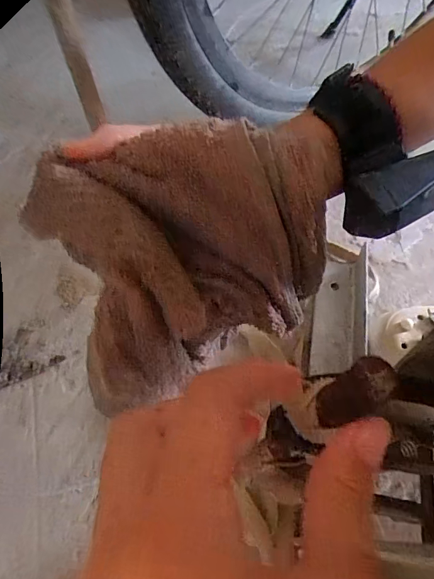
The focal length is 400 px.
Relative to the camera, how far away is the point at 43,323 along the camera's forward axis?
1.474ft

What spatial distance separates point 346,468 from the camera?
0.359 ft

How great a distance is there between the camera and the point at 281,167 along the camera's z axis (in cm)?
18.4

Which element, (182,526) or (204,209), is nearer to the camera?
(182,526)

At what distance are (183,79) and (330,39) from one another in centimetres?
49.8

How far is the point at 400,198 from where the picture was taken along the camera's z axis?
8.48 inches

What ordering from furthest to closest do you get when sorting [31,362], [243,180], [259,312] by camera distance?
[31,362] > [259,312] > [243,180]

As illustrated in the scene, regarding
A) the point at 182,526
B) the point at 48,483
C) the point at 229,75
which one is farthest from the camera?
the point at 229,75

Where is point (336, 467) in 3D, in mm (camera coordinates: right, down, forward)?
(33, 49, 110)

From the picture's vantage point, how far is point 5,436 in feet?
1.294

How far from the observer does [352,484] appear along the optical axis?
0.106 meters

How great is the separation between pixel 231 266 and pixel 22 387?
1.031 feet

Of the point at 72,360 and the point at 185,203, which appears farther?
the point at 72,360

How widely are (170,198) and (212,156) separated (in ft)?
0.096

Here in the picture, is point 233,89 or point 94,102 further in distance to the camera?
point 94,102

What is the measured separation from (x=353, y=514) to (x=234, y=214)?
5.33 inches

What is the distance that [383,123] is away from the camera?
23.8cm

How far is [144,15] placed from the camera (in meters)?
0.362

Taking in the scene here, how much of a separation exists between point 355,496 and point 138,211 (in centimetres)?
14.8

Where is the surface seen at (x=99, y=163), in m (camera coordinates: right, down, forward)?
(-0.058, -0.062, 0.197)

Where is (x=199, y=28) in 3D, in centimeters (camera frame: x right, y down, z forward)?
(-1.7, -26.0, 40.1)

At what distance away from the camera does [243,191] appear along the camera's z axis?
18.8cm

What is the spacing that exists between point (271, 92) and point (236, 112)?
7.6 centimetres
